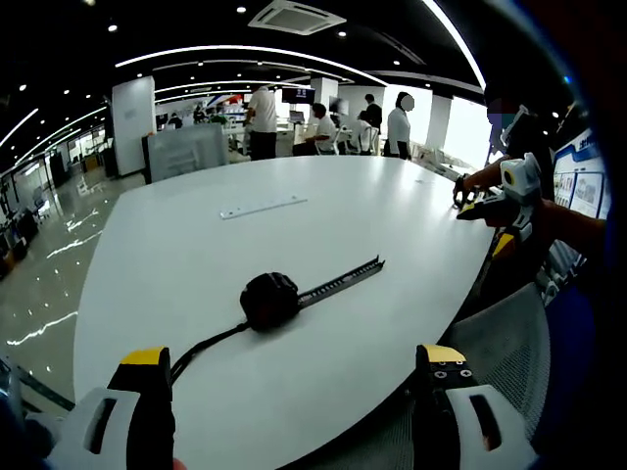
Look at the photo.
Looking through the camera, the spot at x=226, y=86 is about 467 cm away.
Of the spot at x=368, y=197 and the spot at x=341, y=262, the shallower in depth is the spot at x=341, y=262.
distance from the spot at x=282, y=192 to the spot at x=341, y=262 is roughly 39 cm
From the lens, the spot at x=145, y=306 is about 30 cm away.
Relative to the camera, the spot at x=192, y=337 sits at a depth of 28 cm.
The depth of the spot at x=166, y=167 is 93 cm.
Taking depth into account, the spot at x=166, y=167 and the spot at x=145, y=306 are 97 cm apart.
